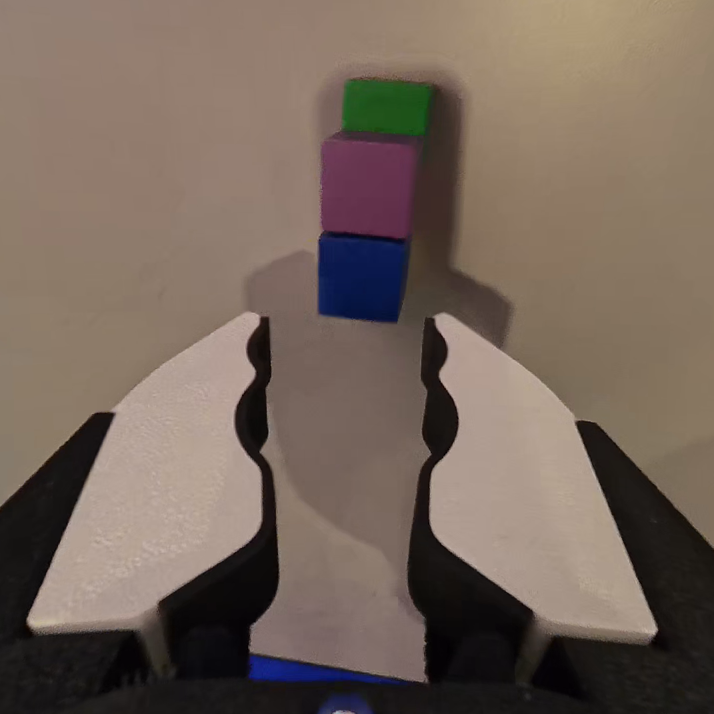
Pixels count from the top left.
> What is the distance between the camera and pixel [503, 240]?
194 mm
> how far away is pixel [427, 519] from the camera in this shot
75 mm
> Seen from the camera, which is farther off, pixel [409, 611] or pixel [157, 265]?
pixel [409, 611]
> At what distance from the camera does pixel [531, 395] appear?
100 mm
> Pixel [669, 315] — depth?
195 mm
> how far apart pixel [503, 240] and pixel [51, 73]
177 mm
